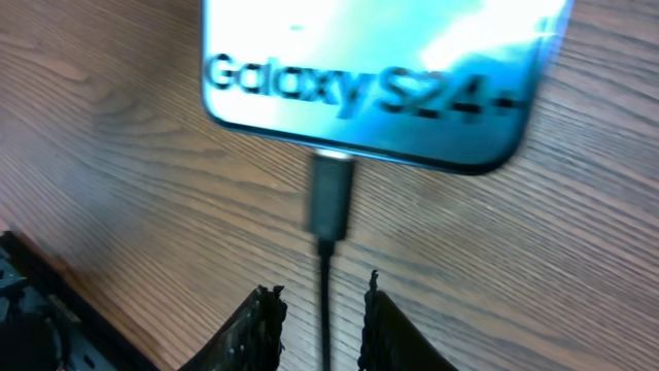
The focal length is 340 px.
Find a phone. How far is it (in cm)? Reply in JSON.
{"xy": [394, 80], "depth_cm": 6.5}
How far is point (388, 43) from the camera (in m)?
0.064
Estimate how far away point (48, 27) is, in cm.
34.7
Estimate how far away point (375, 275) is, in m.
0.220
